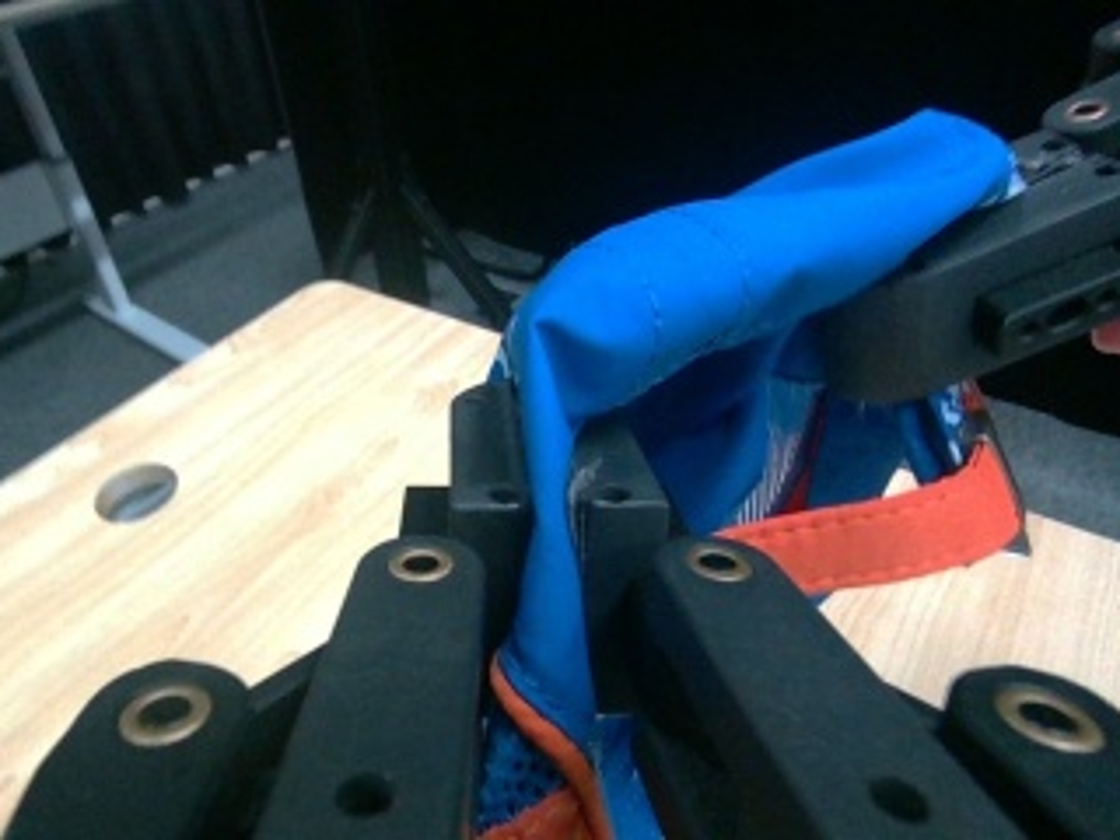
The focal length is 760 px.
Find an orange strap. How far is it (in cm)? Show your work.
Position in the image: (894, 537)
Edges: (865, 501), (892, 580)
Apparent span = sqrt((892 - 865)^2 + (580 - 501)^2) = 83 px
Physical span ≈ 1.2 cm
Distance = focal length * physical span / apparent span = 760 * 1.2 / 83 = 11.0 cm
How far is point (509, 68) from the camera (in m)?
1.37
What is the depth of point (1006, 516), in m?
0.11
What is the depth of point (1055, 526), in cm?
38.1
